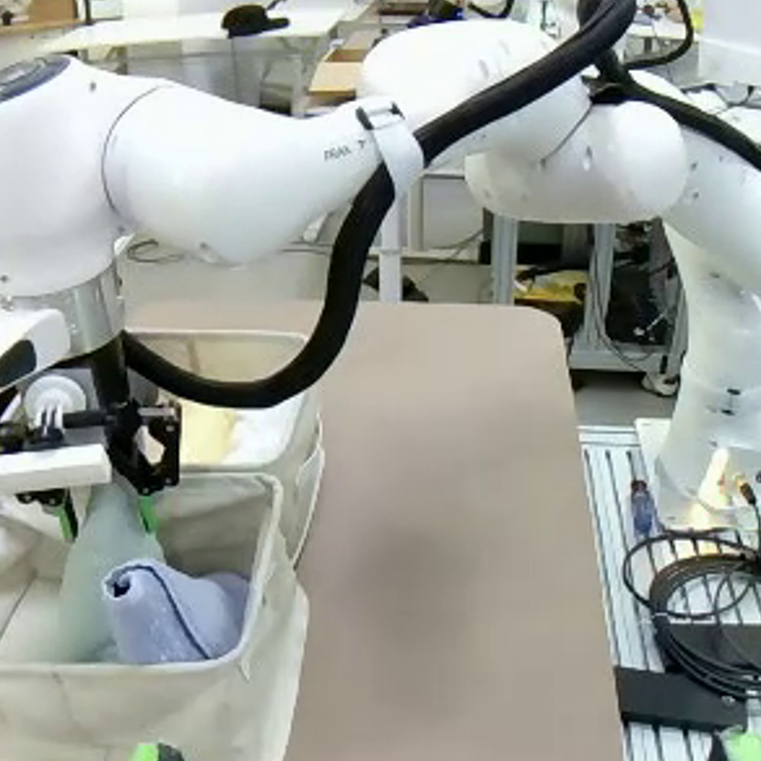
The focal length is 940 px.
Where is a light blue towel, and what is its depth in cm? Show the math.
Location: (172, 619)
Edges: (175, 570), (175, 661)
Apparent size = 661 - 570 = 91 px
Physical size ≈ 6.0 cm
Distance from the camera = focal length × physical size / apparent size = 940 × 6.0 / 91 = 62.0 cm
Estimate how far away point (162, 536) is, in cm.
77.7
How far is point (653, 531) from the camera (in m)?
1.135
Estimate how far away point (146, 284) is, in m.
3.419
